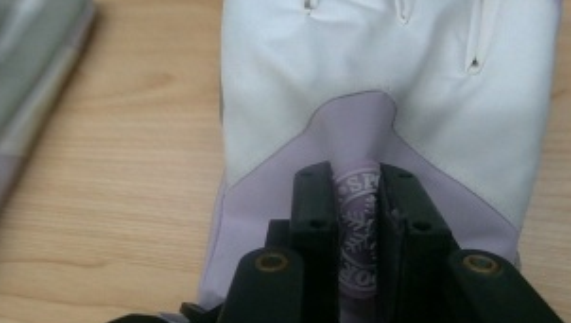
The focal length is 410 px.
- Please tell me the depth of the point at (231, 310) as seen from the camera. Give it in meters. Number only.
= 0.060
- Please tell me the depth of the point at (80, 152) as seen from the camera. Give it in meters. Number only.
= 0.198
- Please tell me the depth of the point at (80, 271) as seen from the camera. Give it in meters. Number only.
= 0.169
